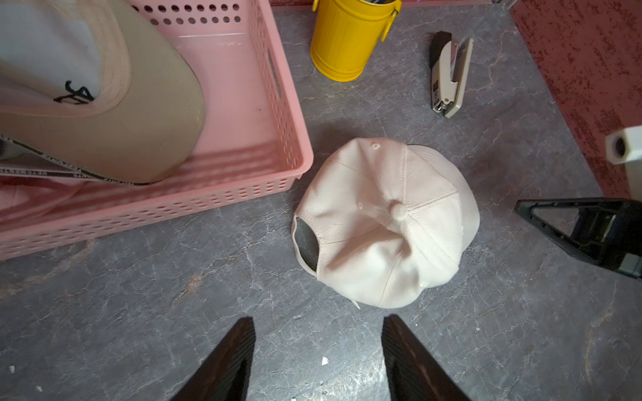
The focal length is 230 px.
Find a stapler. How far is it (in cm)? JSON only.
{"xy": [446, 91], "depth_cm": 37.0}
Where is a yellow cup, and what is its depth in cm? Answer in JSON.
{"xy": [353, 22], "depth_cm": 27.1}
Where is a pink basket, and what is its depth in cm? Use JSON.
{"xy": [246, 162], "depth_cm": 29.1}
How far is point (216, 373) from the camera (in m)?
0.065
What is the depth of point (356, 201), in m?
0.245
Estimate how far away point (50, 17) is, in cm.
21.6
